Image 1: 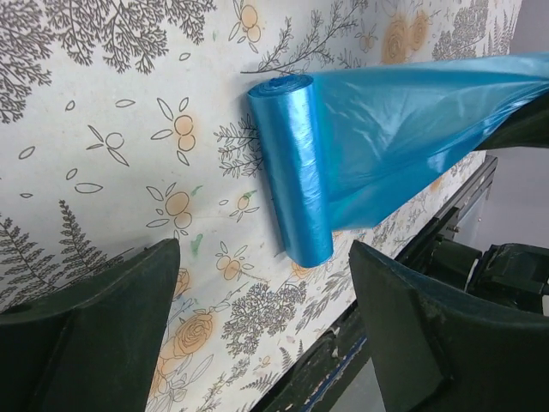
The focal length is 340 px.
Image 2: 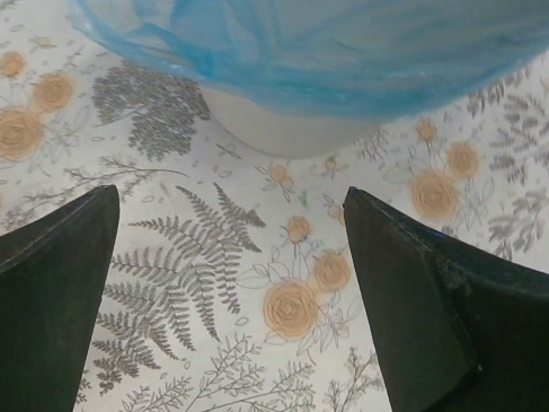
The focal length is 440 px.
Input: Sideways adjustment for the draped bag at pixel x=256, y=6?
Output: I'd say 0.8 centimetres to the right.
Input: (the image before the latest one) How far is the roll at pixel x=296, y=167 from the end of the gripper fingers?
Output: 5.0 centimetres, roughly.
